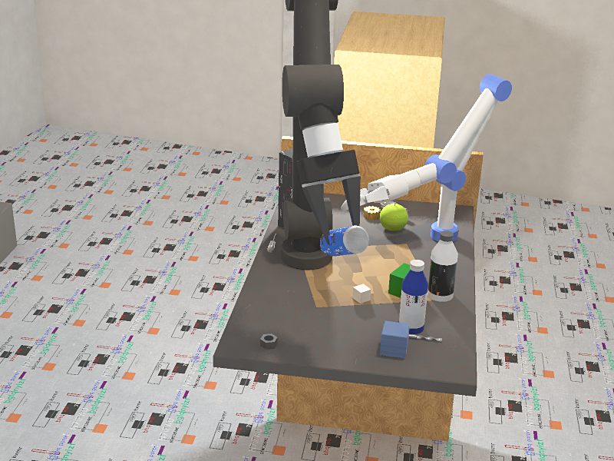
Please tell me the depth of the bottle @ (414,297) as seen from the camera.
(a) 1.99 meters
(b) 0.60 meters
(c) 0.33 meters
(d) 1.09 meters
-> a
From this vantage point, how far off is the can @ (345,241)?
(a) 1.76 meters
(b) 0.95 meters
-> a
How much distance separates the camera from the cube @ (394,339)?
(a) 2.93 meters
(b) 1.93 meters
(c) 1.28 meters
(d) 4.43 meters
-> b
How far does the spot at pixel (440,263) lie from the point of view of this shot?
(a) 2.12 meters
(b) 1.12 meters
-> a
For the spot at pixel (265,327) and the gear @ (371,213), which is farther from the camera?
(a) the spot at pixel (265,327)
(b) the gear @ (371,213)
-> b
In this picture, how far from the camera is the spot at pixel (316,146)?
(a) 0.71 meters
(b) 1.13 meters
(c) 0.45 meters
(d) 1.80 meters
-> d
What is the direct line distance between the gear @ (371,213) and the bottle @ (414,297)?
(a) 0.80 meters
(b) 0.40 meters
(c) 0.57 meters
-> c
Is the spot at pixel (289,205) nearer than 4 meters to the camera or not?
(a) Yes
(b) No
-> a
